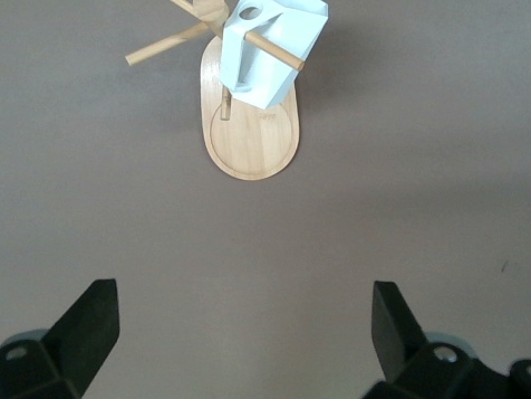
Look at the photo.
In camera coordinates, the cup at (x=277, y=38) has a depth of 37cm.
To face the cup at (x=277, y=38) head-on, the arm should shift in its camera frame up.
